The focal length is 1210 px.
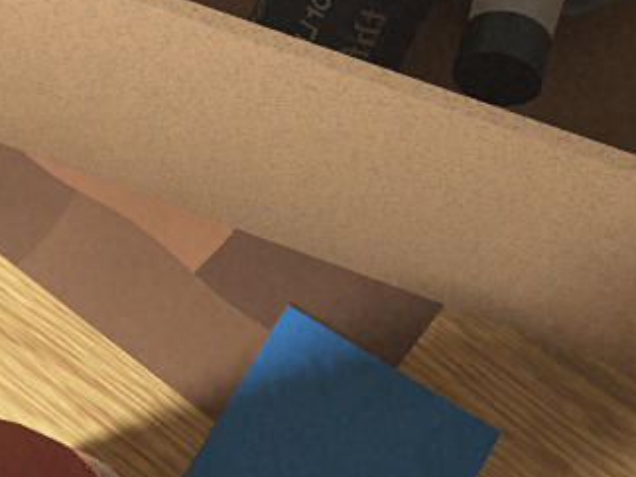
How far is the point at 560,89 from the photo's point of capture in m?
0.57

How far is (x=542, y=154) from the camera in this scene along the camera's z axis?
34.0 centimetres

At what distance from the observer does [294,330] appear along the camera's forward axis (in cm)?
53.6

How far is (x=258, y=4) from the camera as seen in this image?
19.61 inches

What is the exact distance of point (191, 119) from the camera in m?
0.42

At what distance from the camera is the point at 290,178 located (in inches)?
17.48

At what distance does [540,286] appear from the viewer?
1.526 ft
